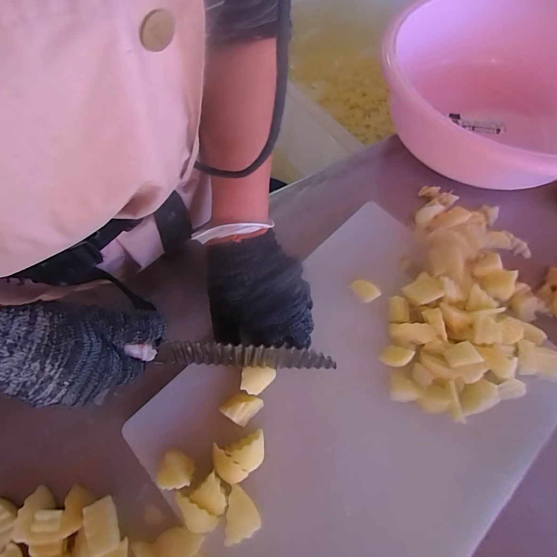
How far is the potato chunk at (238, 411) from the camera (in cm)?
31.8
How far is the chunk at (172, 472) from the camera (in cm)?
29.7
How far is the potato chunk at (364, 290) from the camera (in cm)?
36.9
